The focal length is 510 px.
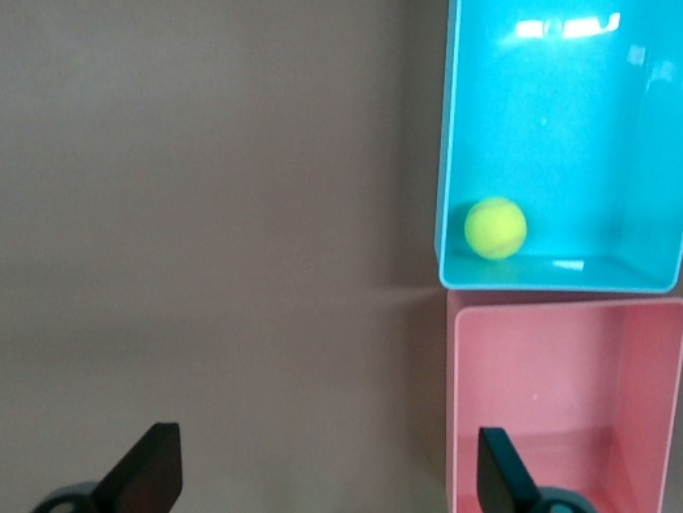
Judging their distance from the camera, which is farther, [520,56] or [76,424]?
[76,424]

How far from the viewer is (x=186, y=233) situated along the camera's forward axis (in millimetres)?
545

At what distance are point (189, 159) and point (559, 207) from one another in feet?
1.291

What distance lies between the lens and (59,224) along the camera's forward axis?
547 millimetres

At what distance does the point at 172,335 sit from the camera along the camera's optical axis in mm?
574

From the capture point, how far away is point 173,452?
0.486ft

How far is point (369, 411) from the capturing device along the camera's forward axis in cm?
59.5

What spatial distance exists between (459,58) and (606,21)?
0.510 feet

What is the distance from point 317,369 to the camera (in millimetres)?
581

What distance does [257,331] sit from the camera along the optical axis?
0.570m

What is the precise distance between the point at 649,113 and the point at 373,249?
31.2 centimetres

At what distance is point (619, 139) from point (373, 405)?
0.399 metres

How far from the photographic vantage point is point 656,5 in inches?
18.56

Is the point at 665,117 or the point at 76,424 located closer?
the point at 665,117

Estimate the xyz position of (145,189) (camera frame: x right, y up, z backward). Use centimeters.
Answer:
(-20.3, 7.0, -53.5)

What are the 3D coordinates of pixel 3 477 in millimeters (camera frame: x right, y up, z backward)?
(-402, -263, -620)

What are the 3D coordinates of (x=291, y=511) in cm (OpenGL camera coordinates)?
(-6.2, -31.5, -62.9)

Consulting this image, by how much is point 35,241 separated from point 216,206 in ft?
0.654

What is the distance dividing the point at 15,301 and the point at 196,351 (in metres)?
0.204

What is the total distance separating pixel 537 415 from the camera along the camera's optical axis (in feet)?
1.944
